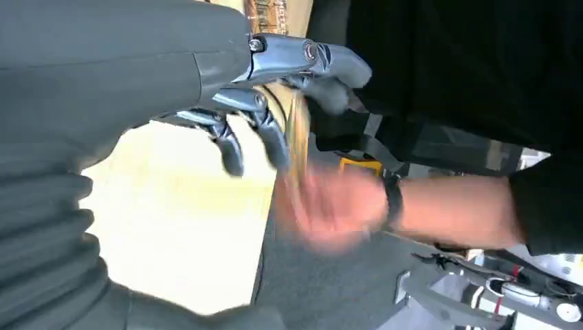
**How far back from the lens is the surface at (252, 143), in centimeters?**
46.3 cm

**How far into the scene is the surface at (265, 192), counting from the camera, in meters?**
0.492 m

